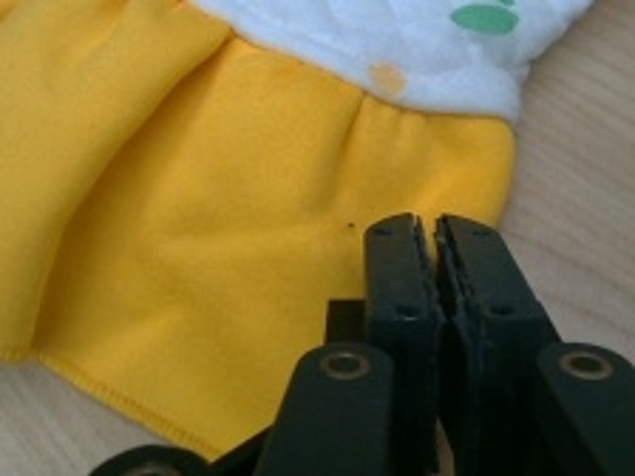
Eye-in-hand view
Operator: How far does pixel (435, 24) lie from the point of view of this shot? Use metres. Digits only.
Robot: 0.122
Operator: How far does pixel (398, 381) lie from the point of view of this shot? Use metres. Digits only.
Robot: 0.073
Operator: How far does pixel (15, 35) lie from the point of view of this shot? Use metres. Digits only.
Robot: 0.105
